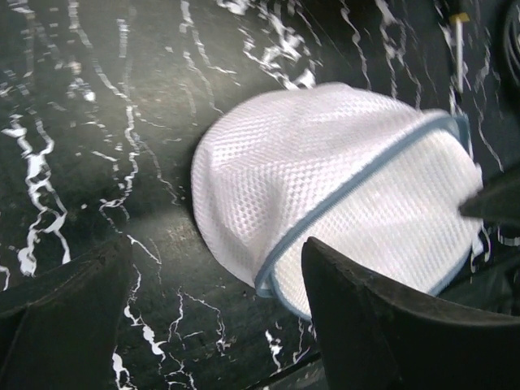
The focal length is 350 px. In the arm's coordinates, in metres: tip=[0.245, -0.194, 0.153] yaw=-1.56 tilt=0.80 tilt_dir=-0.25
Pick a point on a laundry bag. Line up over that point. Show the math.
Laundry bag: pixel (329, 164)
Spot straight below the gripper: (173, 201)
Offset right in the picture ≈ 0.066 m
Offset up in the picture ≈ 0.031 m
Picture right, in the arm's axes = (cos(yaw), sin(yaw)) = (cos(-1.56), sin(-1.56)) = (0.011, -1.000)
Picture up, in the arm's axes = (-sin(yaw), cos(yaw)) = (1.000, 0.011)
Move = offset right × picture right + offset up × picture up = 0.066 × (0.011, -1.000) + 0.031 × (1.000, 0.011) = (0.032, -0.066) m
New position = tip + move = (0.245, -0.194) + (0.032, -0.066) = (0.277, -0.260) m
Distance to move = √(0.032² + (-0.066)²) = 0.073 m
Lined up before moving (within 0.02 m)? 0.073 ≥ 0.02, so no
